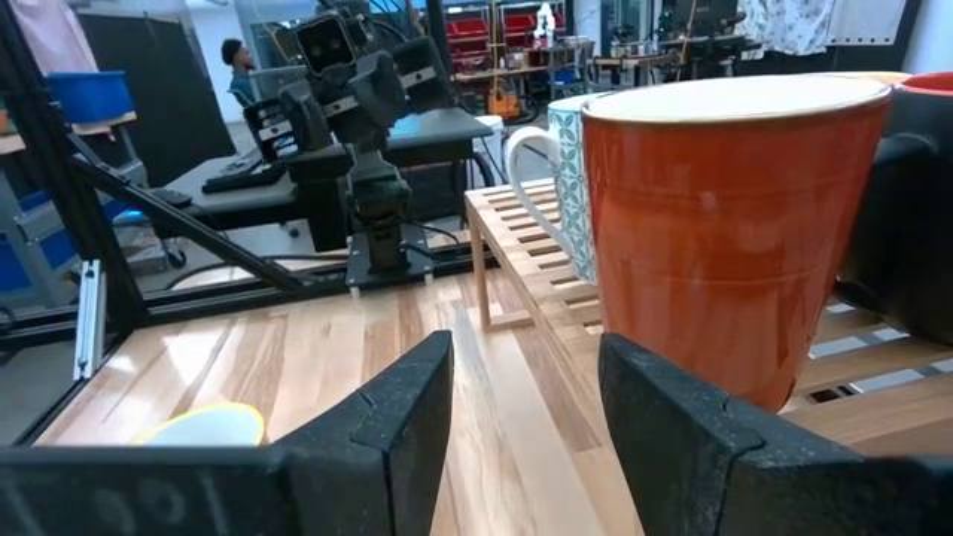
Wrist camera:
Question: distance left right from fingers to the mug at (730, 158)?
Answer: 0.062 meters to the right.

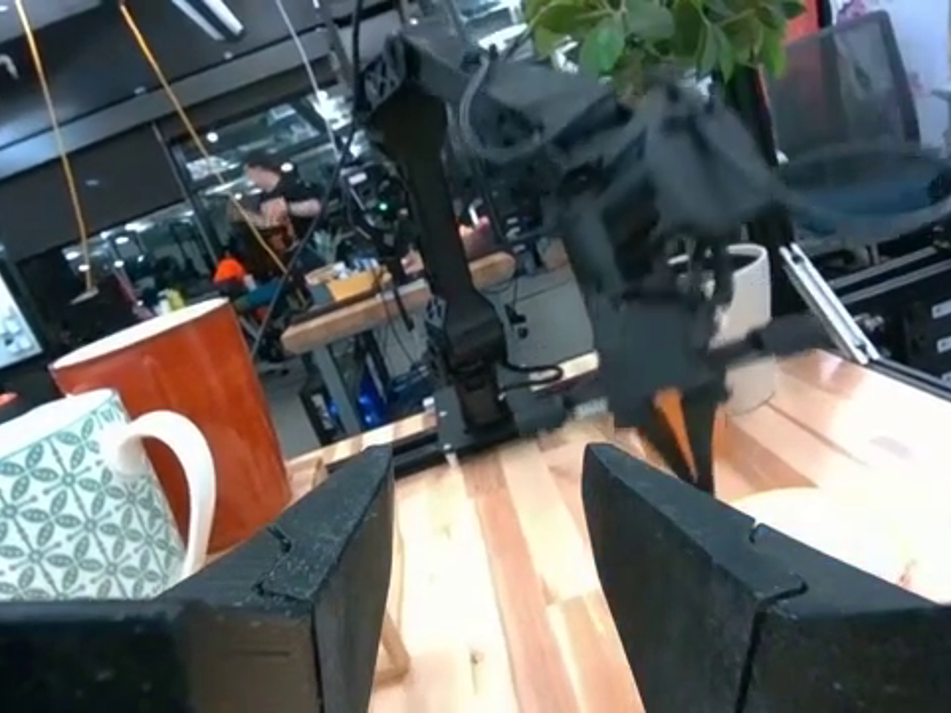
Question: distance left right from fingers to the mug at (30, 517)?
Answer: 0.147 meters to the left.

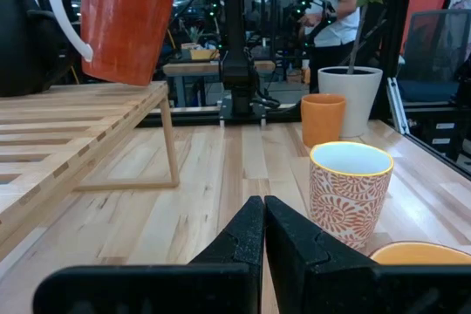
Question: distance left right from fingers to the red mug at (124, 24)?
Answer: 0.138 meters to the left.

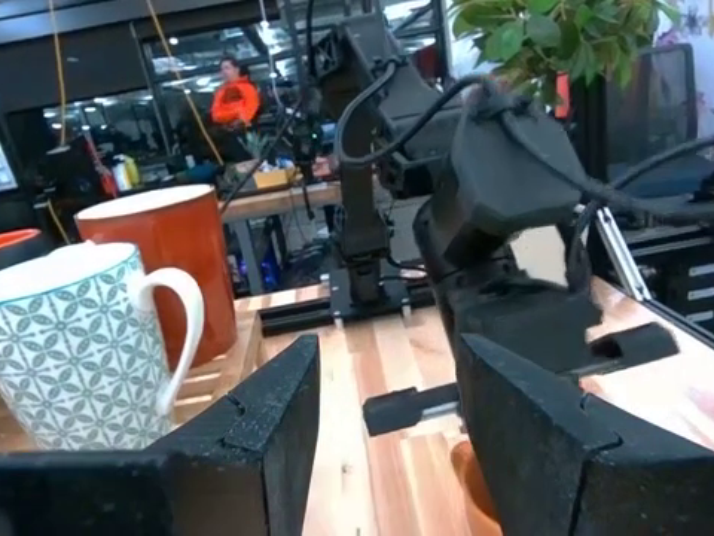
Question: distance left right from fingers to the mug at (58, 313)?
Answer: 0.141 meters to the left.

